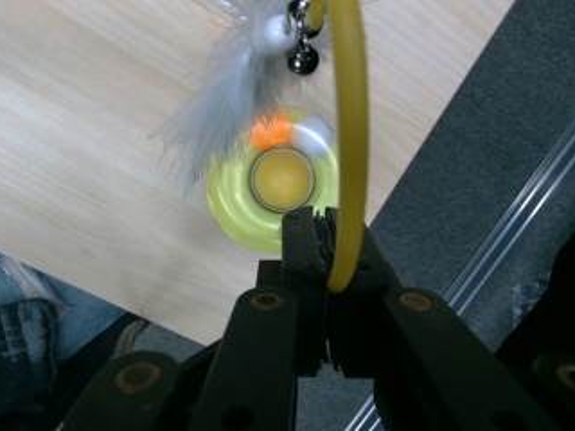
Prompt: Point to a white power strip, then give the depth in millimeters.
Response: no white power strip in this image

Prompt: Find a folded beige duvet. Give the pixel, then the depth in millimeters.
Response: not in view

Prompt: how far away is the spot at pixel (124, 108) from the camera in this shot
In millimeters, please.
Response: roughly 294 millimeters

